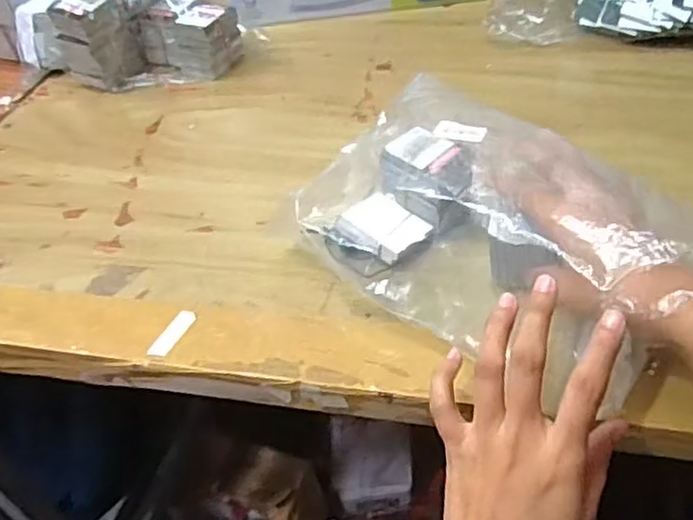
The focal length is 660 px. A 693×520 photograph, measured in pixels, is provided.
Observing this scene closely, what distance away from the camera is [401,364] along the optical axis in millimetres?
381

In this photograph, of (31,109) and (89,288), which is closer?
(89,288)

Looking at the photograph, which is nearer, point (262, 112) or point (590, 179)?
point (590, 179)

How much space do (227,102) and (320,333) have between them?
11.42 inches

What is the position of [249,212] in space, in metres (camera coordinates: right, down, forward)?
(-0.070, -0.036, 0.495)

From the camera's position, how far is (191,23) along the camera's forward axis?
0.613m

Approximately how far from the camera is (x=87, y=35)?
601 mm

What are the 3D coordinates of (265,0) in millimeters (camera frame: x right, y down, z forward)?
(-83, -270, 685)

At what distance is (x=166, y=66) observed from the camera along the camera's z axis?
2.155ft

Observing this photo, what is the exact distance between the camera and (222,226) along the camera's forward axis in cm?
48.9

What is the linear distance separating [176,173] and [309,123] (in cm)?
11.7

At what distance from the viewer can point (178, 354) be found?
1.337 feet

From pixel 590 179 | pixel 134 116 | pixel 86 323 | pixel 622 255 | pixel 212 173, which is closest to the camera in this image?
pixel 622 255

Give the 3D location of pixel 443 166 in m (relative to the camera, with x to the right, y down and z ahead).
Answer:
(0.060, -0.058, 0.405)

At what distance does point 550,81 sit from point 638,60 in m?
0.089

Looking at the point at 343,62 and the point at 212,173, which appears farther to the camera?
the point at 343,62

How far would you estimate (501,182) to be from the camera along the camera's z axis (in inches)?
14.42

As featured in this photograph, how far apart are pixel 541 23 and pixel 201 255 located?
392mm

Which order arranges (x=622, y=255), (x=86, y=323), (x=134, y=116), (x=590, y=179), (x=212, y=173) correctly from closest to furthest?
1. (x=622, y=255)
2. (x=590, y=179)
3. (x=86, y=323)
4. (x=212, y=173)
5. (x=134, y=116)

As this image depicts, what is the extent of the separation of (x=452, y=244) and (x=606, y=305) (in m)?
0.148

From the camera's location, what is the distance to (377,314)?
0.409 metres

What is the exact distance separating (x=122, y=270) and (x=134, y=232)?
0.126ft

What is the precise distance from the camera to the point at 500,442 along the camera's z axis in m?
0.307
